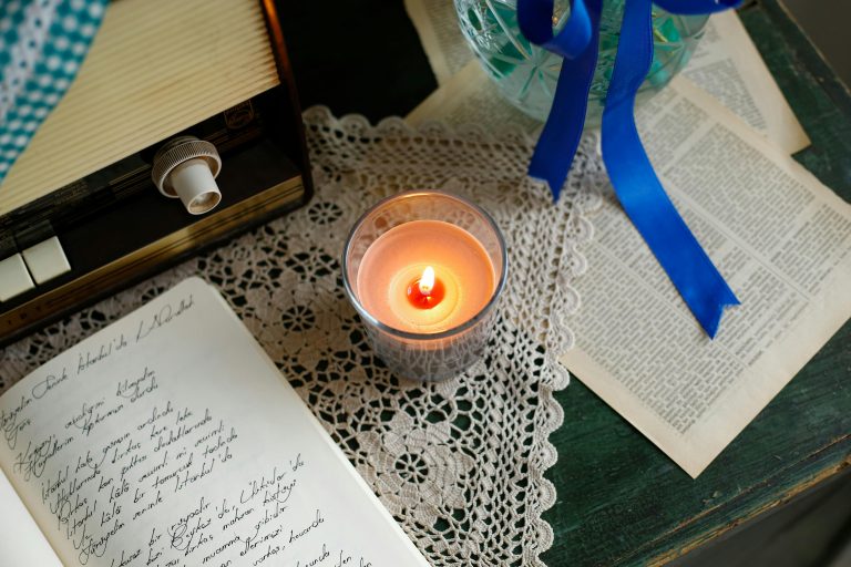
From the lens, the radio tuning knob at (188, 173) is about 62.2 cm away.
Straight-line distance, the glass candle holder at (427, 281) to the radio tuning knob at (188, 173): 12.9 cm.
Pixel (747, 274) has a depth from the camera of 68.1 cm.
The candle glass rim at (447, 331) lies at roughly 59.4 cm from the camera.
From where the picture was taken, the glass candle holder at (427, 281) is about 63.3 cm away.
